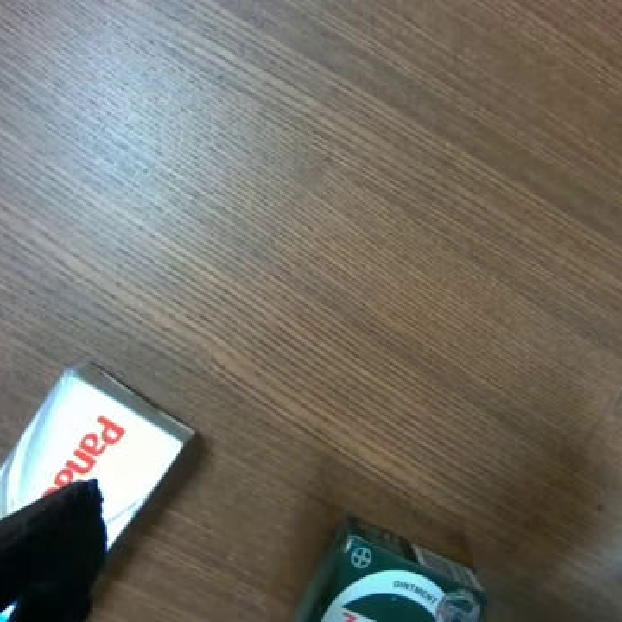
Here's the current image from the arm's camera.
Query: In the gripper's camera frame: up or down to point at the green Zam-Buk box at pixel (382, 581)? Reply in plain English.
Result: The gripper, to aim squarely at the green Zam-Buk box at pixel (382, 581), must move in the image down.
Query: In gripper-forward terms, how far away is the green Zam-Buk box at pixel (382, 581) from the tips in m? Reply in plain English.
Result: The approach-axis offset between the TCP and the green Zam-Buk box at pixel (382, 581) is 0.074 m.
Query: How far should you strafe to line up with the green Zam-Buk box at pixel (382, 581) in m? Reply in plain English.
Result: Taken left-right from the claw, the green Zam-Buk box at pixel (382, 581) is located 0.002 m to the right.
